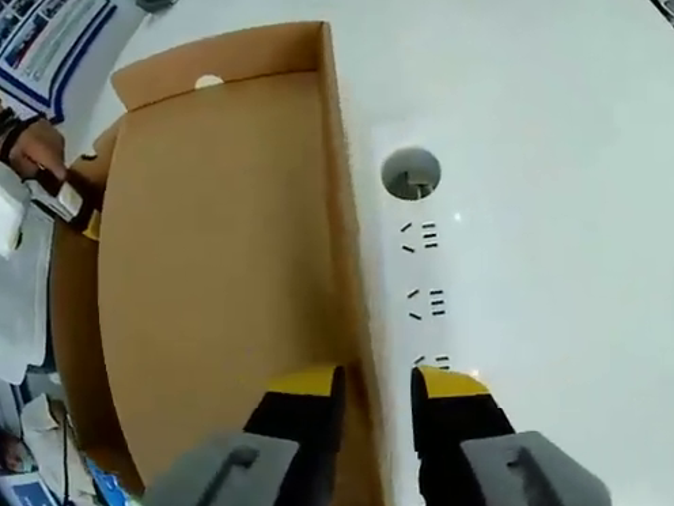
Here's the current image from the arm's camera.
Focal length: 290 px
Query: Say the depth of the point at (216, 392).
(a) 247 mm (b) 137 mm
Result: b
Query: For this photo, is the point at (377, 309) or the point at (211, 320) closer to the camera?
(a) the point at (377, 309) (b) the point at (211, 320)
Result: b
Query: The point at (377, 309) to the point at (469, 289), how far?
(a) 119 mm (b) 480 mm (c) 239 mm (d) 59 mm
Result: d
Query: Depth estimate for the point at (469, 289), please.
(a) 338 mm (b) 164 mm (c) 698 mm
Result: b
